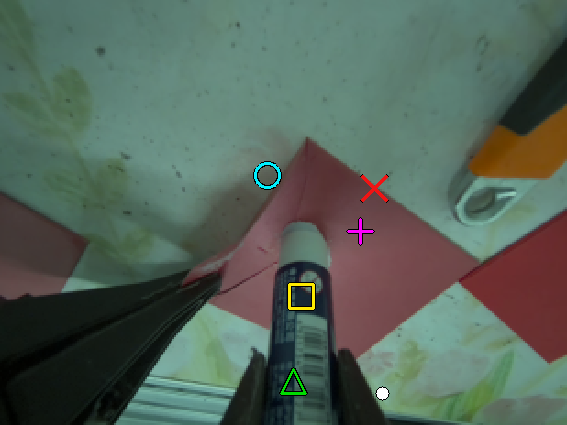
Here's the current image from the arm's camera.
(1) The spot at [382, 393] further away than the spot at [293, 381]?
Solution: Yes.
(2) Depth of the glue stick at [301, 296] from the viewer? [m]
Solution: 0.095
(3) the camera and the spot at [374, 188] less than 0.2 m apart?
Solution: Yes.
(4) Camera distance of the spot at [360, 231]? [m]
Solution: 0.128
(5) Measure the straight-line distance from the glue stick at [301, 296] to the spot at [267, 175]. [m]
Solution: 0.051
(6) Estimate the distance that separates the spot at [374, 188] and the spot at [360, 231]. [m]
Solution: 0.023
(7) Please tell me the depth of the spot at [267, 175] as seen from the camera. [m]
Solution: 0.117
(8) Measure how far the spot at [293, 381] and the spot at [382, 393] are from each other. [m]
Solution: 0.177
